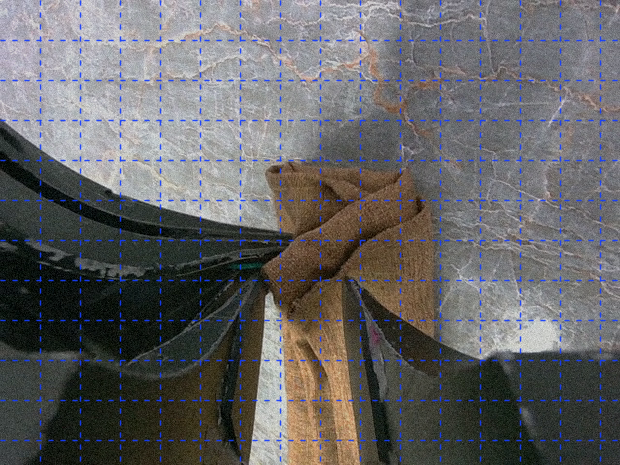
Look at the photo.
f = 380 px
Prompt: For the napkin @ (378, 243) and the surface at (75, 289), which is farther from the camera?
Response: napkin @ (378, 243)

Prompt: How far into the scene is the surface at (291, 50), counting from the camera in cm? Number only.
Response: 18.9

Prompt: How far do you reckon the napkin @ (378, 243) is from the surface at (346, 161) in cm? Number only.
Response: 5.7

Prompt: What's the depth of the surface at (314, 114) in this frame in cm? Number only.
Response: 19.0

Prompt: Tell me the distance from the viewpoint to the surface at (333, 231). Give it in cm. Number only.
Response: 14.5

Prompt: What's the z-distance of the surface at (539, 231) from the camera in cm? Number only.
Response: 14.4

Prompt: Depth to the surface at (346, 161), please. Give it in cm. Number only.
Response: 18.6

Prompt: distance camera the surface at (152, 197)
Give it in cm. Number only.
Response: 29.1

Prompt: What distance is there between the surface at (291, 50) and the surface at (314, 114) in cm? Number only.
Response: 3.4

